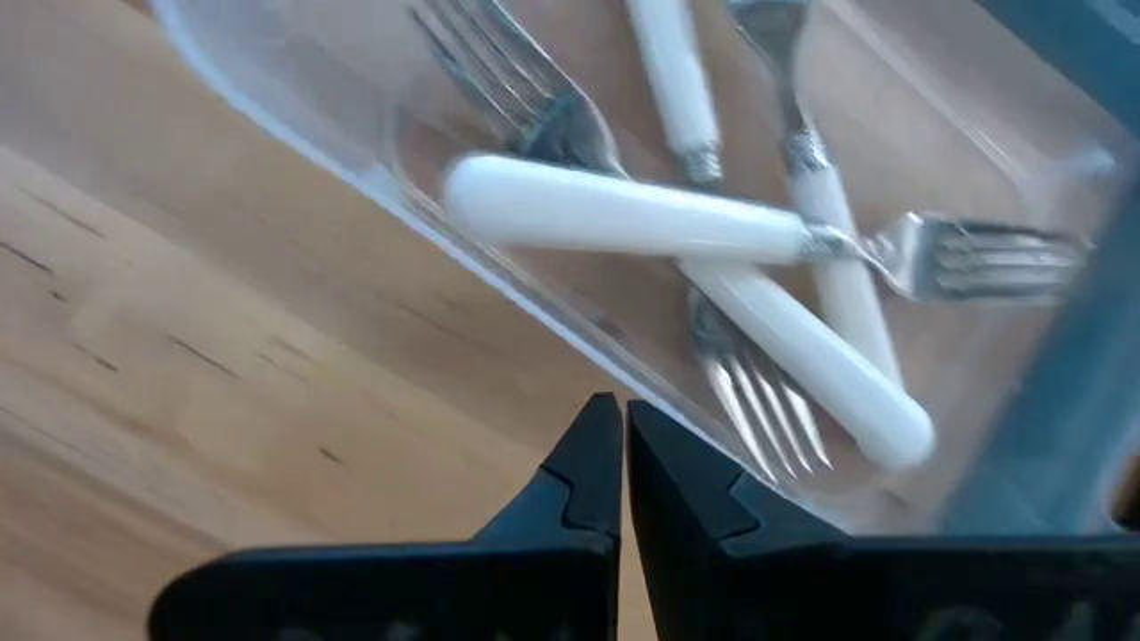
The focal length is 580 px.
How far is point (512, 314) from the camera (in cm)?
15.5
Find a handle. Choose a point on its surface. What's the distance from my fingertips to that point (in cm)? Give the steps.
Where the fingertips would meet: pixel (636, 420), depth ~ 10.9 cm
Handle: pixel (861, 397), depth ~ 15.0 cm
Forward = object depth - fingertip depth = 15.0 - 10.9 = 4.1 cm
Right of the fingertips ~ 6.2 cm
Down from the fingertips ~ 0.1 cm
Total distance = sqrt(forward**2 + right**2 + down**2) = sqrt(4.1**2 + 6.2**2 + 0.1**2) = 7.4 cm
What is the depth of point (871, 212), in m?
0.171
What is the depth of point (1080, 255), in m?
0.181
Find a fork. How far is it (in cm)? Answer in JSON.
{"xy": [504, 72], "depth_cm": 15.3}
